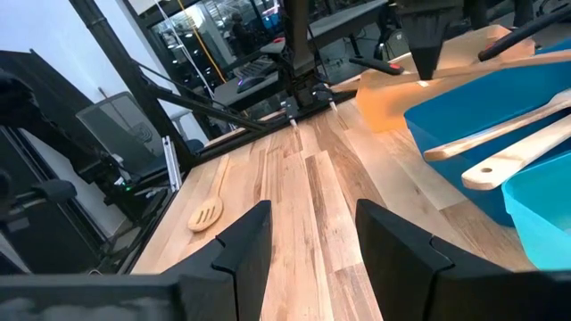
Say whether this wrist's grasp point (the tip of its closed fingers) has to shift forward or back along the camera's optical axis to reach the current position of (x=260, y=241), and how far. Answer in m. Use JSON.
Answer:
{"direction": "back", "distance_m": 0.029}

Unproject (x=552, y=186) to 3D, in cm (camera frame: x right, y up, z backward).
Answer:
(19.5, -2.0, -21.5)

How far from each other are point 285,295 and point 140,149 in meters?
2.769

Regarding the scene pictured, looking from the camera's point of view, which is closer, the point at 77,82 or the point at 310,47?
the point at 310,47

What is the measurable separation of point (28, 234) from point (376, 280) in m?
3.410

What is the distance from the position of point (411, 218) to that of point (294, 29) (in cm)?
46.5

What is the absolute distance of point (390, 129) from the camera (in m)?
0.506

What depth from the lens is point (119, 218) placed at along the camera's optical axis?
3110mm

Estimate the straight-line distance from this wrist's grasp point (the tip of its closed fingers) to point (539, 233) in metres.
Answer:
0.171

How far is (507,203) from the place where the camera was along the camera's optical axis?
0.207 metres

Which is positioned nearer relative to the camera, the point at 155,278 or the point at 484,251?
the point at 155,278

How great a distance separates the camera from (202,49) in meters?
3.661

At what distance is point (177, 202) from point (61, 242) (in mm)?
2744

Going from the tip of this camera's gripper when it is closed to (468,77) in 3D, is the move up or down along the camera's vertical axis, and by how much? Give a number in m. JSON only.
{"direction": "up", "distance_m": 0.137}

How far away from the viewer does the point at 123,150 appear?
244.9 centimetres

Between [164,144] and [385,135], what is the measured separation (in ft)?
1.849

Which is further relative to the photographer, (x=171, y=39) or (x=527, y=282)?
(x=171, y=39)

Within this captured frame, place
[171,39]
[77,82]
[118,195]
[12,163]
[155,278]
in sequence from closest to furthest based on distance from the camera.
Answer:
1. [155,278]
2. [118,195]
3. [12,163]
4. [77,82]
5. [171,39]

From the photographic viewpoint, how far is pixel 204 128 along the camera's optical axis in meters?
3.568

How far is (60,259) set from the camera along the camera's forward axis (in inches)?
102.80

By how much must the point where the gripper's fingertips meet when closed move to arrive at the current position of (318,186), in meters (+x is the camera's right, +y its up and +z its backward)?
(0.029, -0.023, -0.339)

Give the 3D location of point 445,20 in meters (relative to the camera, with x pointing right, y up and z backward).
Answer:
(0.150, 0.138, -0.283)

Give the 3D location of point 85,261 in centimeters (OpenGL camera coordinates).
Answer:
(-194.5, -94.9, -267.2)

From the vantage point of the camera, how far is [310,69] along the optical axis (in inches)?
27.92

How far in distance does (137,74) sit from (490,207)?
0.748 metres

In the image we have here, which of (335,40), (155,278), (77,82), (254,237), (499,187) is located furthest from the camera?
(77,82)

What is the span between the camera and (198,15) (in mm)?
3509
